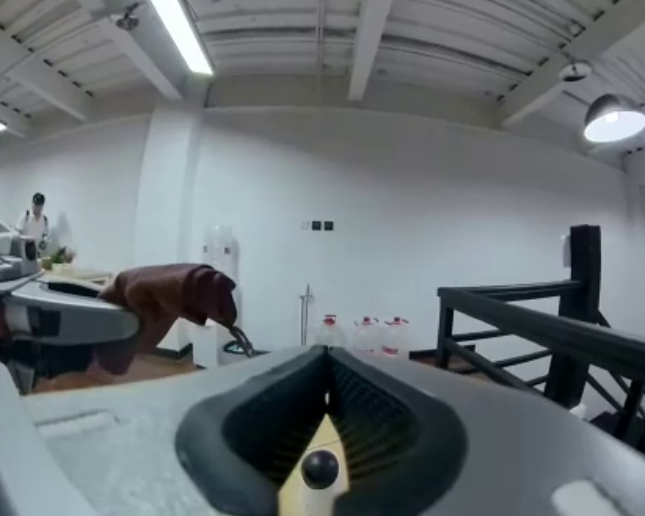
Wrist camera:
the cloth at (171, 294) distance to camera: 16.7 cm
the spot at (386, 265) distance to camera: 214.9 cm
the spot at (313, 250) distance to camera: 214.1 cm
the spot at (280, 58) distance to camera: 173.7 cm
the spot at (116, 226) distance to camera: 202.2 cm
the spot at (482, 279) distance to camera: 216.0 cm
